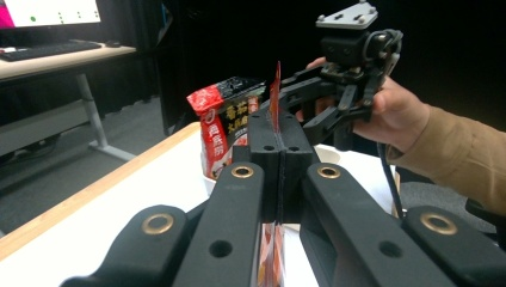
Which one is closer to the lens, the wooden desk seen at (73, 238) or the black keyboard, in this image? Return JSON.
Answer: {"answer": "wooden desk"}
